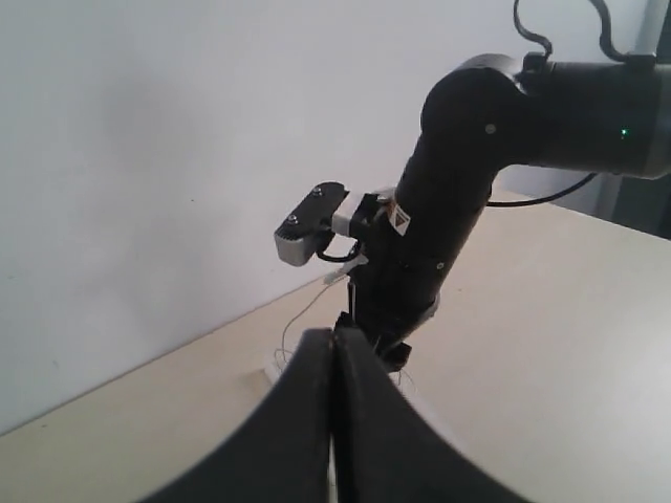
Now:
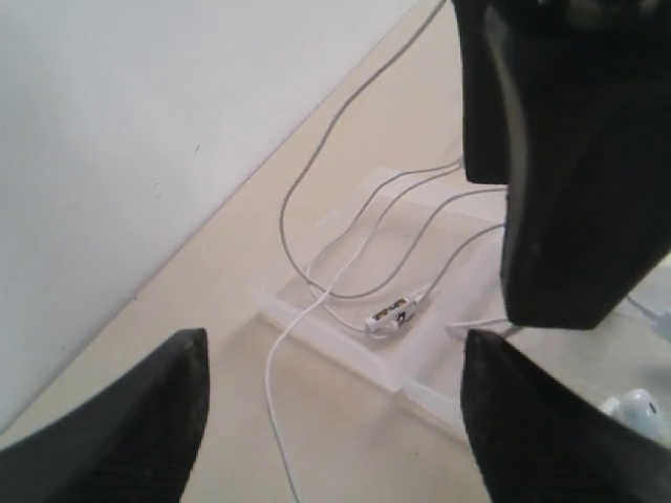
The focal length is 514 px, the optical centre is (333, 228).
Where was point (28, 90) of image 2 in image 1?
[208, 233]
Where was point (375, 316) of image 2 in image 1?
hidden
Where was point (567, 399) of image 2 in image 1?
on the gripper
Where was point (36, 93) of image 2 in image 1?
[210, 235]
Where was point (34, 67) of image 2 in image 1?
[214, 224]
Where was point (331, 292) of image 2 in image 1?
hidden
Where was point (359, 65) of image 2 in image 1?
hidden
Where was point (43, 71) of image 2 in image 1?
[217, 226]
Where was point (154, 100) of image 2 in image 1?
[258, 244]
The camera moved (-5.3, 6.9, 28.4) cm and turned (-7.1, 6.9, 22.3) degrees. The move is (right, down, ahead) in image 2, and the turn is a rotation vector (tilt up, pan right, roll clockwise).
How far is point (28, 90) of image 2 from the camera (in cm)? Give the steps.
In image 1: (208, 233)
Lens distortion: small
With the camera's turn undone = (208, 233) rotated by (7.1, -6.9, -22.3) degrees = (141, 231)
Parallax in y = 231 - 90 = 141 px
Pixels from centre = 231 - 228 = 3 px
Depth = (focal length * move down - pixels from centre * move ahead) / parallax = (514 * 6.9 - 3 * 28.4) / 141 = (3546.6 - 85.2) / 141 = 3461.4 / 141 = 24.5 cm
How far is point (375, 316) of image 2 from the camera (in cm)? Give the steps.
In image 1: hidden, so can't triangulate
Depth by eye ~ 23.7 cm
